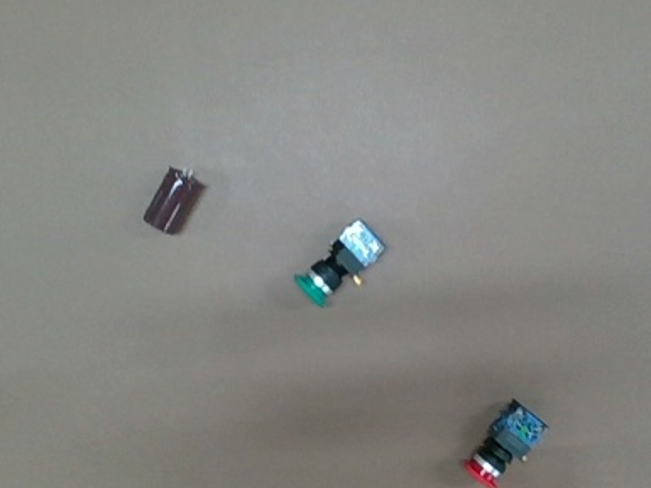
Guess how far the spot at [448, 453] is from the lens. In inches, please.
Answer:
About 23.2 inches.
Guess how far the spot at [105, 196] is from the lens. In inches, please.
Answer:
About 23.1 inches.
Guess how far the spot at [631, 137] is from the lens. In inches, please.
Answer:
About 22.5 inches.
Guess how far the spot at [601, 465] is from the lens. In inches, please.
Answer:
About 23.0 inches.
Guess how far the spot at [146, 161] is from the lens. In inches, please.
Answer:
About 23.0 inches.
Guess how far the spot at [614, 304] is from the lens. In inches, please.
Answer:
About 22.8 inches.
